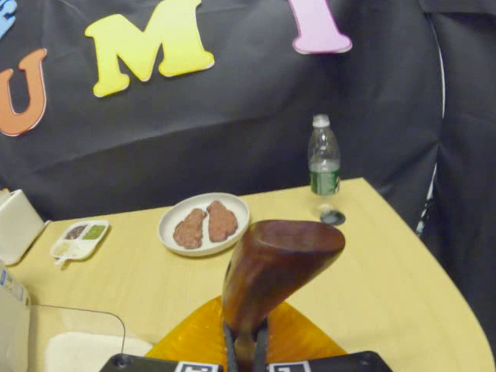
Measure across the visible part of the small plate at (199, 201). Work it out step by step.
Real span ≈ 20.5 cm
Edge pixels: (159, 237), (249, 212)
Span in the image = √((249 - 159)² + (237 - 212)²) = 93 px
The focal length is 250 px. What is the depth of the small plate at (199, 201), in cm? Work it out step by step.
Distance = focal length × real span / span in the image = 250 × 20.5 / 93 = 55.1 cm
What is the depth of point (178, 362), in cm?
6.6
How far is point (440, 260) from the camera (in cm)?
74.1
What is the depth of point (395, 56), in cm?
53.0
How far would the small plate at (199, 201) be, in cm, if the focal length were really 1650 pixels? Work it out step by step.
Distance = focal length × real span / span in the image = 1650 × 20.5 / 93 = 363.7 cm
